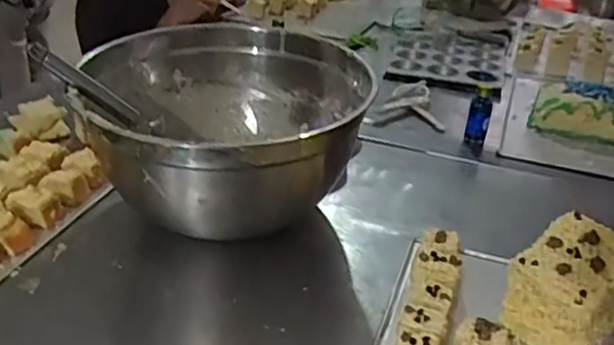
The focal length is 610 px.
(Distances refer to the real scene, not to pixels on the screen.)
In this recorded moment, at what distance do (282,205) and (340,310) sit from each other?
0.12 metres

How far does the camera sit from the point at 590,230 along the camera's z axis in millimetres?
553

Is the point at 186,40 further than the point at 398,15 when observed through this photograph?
No

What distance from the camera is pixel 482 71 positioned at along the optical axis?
1124 mm

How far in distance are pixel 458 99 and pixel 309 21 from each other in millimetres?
492

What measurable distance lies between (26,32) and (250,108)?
3.738 ft

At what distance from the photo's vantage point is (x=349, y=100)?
0.69 m

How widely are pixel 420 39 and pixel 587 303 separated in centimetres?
82.9

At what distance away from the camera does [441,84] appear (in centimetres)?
108.6

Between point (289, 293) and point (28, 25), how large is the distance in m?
1.38

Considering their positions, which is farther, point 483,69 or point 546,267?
point 483,69

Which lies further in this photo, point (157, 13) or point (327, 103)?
point (157, 13)

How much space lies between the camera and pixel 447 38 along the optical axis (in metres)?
1.25

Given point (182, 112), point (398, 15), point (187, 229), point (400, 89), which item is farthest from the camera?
point (398, 15)

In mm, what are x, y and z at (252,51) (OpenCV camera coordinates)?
(-65, -145, 734)

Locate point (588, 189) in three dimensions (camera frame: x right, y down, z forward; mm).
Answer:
(370, 23, 802)

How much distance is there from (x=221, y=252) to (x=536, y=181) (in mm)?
441

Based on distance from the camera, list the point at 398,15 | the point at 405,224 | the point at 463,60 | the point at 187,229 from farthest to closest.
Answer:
the point at 398,15
the point at 463,60
the point at 405,224
the point at 187,229

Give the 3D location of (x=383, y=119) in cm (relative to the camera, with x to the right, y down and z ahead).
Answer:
(11.7, -8.0, 93.0)

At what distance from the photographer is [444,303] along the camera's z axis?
551 mm

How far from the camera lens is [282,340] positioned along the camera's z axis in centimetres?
54.6

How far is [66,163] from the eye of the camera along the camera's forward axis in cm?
71.9

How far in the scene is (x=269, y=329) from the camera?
0.55m
